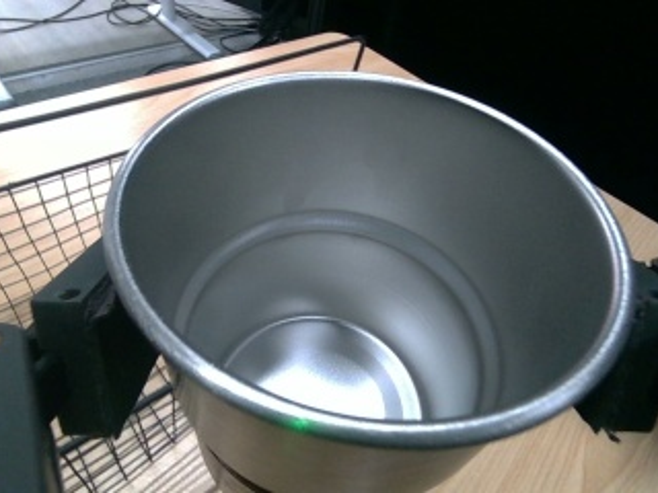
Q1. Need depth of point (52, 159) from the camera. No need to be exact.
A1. Roughly 35 centimeters from the viewpoint.

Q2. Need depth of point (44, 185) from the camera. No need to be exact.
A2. Roughly 34 centimeters from the viewpoint.

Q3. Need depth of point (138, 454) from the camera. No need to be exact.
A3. Roughly 22 centimeters from the viewpoint.

